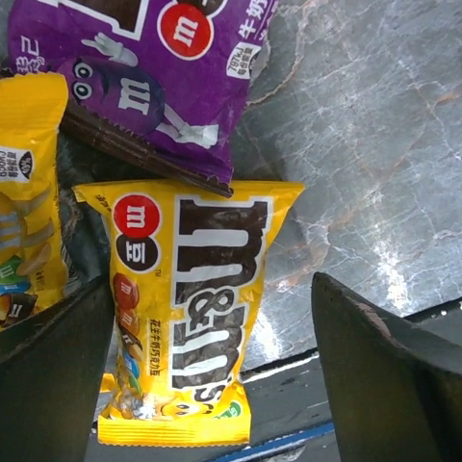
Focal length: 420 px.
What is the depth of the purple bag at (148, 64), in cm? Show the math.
Real size ≈ 5.4 cm
Endpoints: (9, 27), (247, 91)
Apparent size = √((247 - 9)² + (91 - 27)²) = 246 px
Depth = focal length × real size / apparent size = 420 × 5.4 / 246 = 9.2 cm
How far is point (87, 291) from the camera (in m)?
0.12
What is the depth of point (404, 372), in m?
0.08
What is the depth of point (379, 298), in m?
0.17
